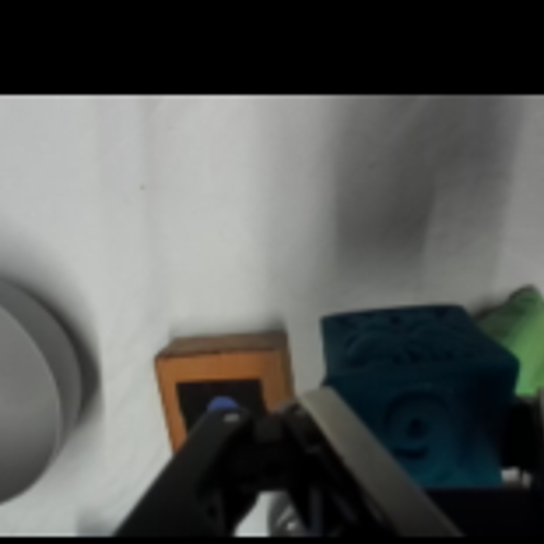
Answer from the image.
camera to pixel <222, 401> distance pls about 29.2 centimetres
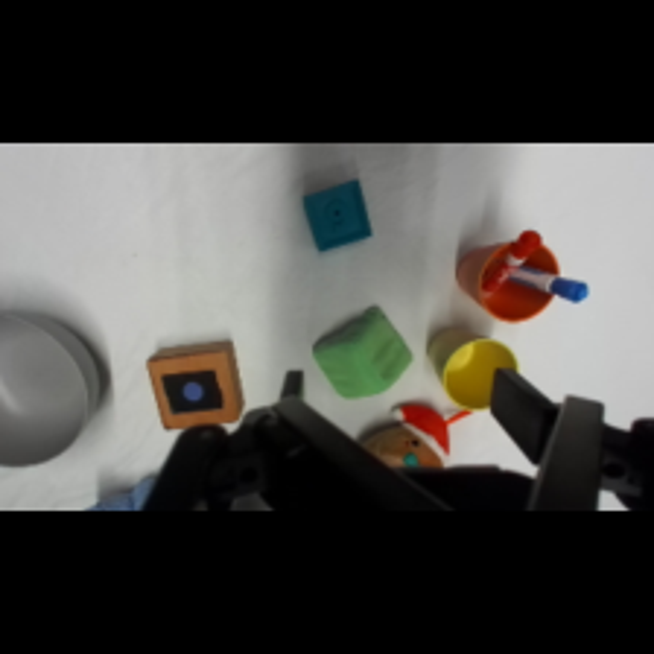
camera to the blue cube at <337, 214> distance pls about 35.2 centimetres
